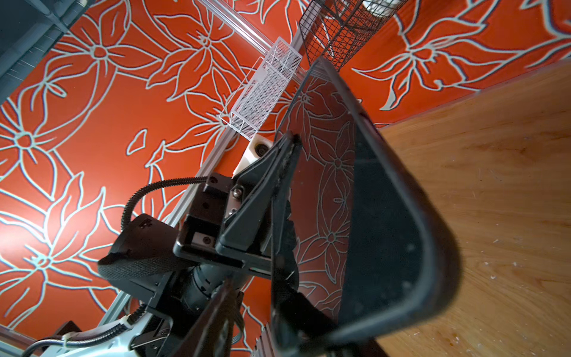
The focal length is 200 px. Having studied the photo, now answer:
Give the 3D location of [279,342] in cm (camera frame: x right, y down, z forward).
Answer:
(0.0, 5.6, 7.0)

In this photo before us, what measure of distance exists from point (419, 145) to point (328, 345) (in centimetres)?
55.7

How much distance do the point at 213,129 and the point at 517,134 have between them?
68.5cm

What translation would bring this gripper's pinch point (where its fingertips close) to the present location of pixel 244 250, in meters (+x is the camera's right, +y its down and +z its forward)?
(-0.022, 0.000, 0.044)

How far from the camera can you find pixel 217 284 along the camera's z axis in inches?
6.75

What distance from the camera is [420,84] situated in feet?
1.694

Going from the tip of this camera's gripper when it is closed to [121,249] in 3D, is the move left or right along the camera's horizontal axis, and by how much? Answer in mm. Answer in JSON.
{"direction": "left", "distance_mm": 137}

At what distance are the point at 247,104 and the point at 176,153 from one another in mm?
280

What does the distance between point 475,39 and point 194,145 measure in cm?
71.1

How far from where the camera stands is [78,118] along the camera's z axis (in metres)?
0.561

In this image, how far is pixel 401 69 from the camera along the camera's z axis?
0.514 meters

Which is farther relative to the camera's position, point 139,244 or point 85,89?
point 85,89

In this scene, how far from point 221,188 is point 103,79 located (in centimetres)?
67.3

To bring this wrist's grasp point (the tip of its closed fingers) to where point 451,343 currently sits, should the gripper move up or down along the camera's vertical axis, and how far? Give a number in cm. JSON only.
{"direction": "down", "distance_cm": 15.4}

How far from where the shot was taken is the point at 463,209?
0.328m

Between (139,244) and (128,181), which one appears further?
(128,181)

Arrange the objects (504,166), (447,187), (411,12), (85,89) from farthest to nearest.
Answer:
(85,89), (411,12), (447,187), (504,166)

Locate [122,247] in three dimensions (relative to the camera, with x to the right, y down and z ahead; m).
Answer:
(-0.138, 0.062, 0.177)

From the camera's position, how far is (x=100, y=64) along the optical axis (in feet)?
1.908

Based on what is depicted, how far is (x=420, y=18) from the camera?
0.406 meters

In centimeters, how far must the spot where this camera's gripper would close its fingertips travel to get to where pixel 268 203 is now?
5.0

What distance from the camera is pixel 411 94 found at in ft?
1.823

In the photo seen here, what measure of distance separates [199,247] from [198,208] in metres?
0.027

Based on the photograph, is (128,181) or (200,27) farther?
(200,27)

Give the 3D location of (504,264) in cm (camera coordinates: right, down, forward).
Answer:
(28.5, 10.8, 25.3)

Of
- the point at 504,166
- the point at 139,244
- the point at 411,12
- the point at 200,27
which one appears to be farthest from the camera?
the point at 200,27

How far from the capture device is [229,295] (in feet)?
0.261
